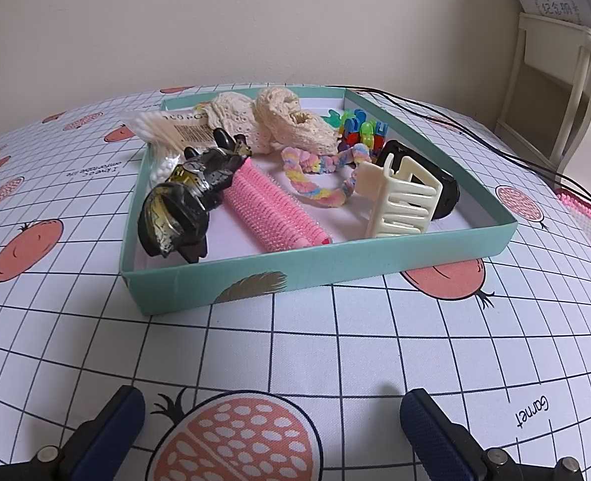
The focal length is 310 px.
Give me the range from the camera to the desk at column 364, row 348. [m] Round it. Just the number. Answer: 0.13
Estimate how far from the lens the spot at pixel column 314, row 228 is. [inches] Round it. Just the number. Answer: 6
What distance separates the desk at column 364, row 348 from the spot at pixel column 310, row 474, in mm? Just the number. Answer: 59
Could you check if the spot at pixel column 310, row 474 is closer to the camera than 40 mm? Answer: No
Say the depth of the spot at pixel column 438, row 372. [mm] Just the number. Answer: 118
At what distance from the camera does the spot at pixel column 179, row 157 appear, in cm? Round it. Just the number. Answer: 19
